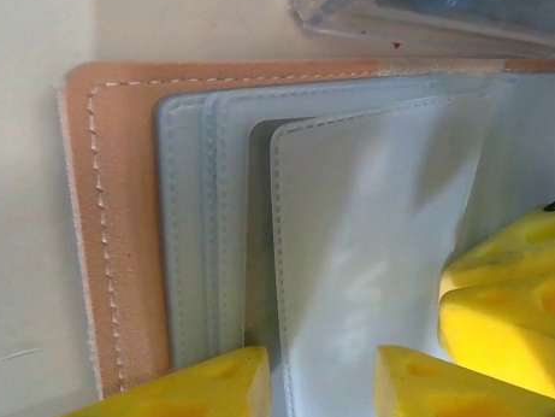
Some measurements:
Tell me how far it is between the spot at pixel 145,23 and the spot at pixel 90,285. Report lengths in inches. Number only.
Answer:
1.7
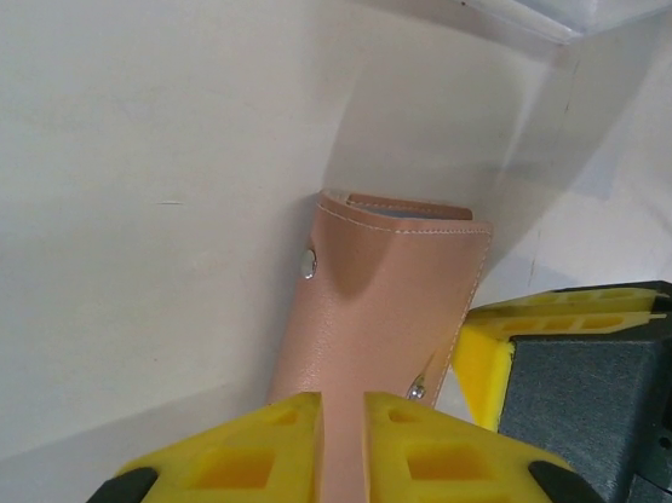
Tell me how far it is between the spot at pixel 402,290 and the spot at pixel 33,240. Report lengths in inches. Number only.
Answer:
3.2
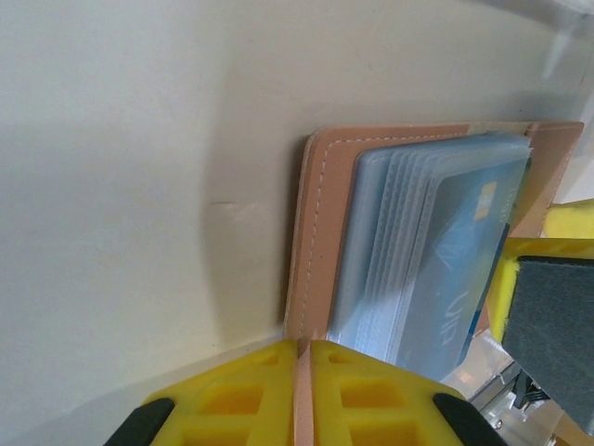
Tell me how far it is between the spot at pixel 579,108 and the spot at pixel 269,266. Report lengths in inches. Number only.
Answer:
6.7
